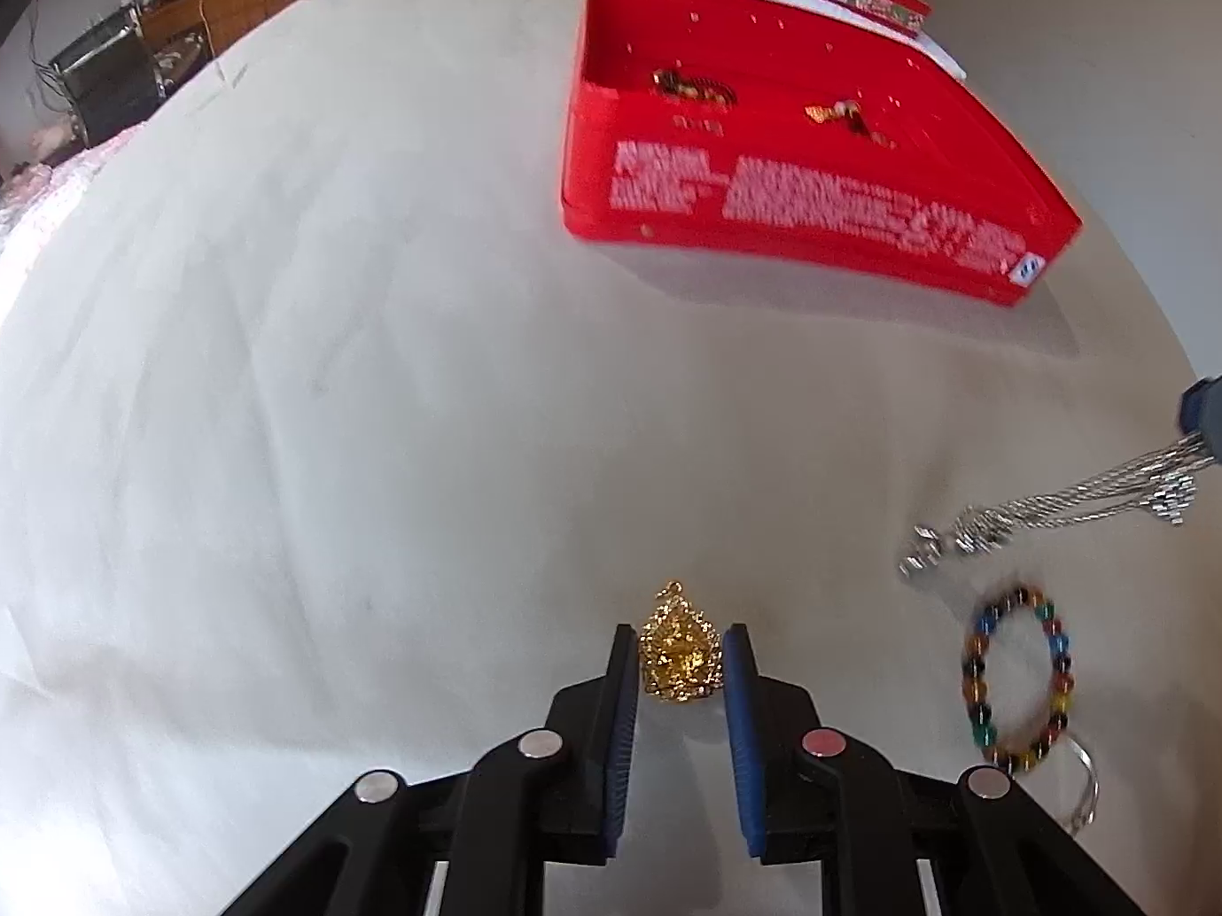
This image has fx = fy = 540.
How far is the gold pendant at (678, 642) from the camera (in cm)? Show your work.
True size ≈ 2.9 cm
Opposite edges: (674, 580), (683, 701)
Size in pixels = sqrt((683 - 674)^2 + (701 - 580)^2) = 121 px
Distance from the camera = focal length * true size / size in pixels = 540 * 2.9 / 121 = 12.9 cm
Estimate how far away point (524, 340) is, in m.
0.172
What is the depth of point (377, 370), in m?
0.156
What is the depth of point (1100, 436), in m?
0.228
